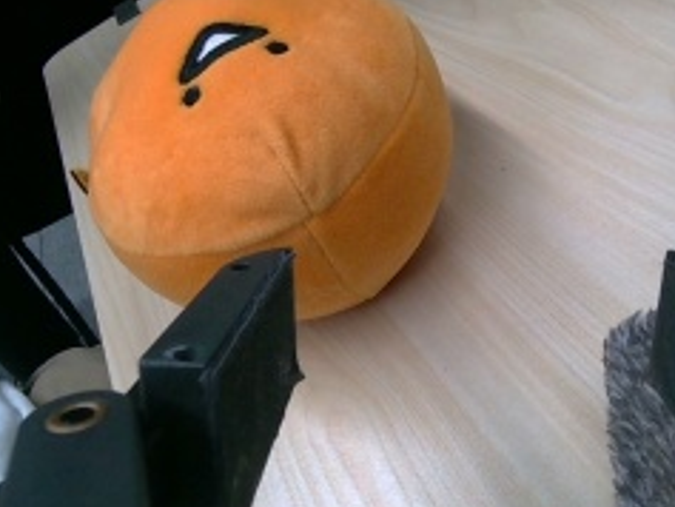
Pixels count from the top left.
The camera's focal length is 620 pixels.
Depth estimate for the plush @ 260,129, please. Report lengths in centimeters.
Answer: Approximately 16.3 cm.
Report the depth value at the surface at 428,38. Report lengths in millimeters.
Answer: 322 mm.
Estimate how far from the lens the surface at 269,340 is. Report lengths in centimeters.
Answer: That's 9.2 cm.
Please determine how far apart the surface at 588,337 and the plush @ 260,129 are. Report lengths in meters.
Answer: Just about 0.111 m.
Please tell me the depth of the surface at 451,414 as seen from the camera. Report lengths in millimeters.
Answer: Its depth is about 184 mm.
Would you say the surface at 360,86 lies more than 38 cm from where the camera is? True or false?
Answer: False.
